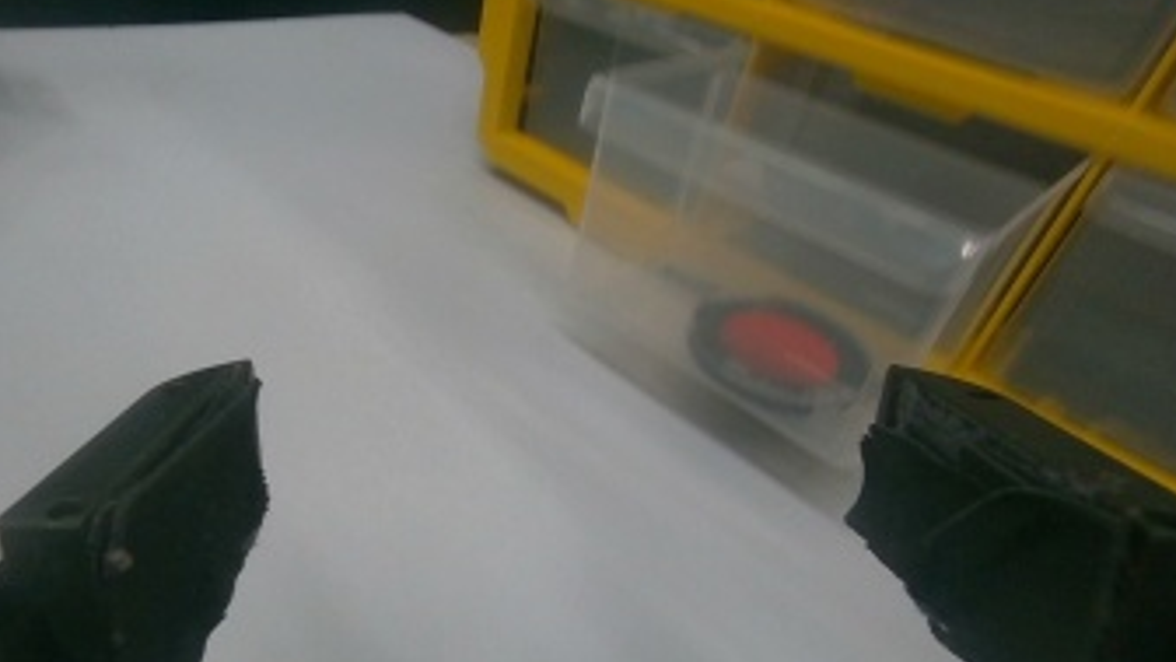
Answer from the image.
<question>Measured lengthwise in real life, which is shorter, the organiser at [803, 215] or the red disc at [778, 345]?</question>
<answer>the red disc</answer>
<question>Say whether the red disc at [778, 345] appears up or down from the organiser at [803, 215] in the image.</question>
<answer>down</answer>
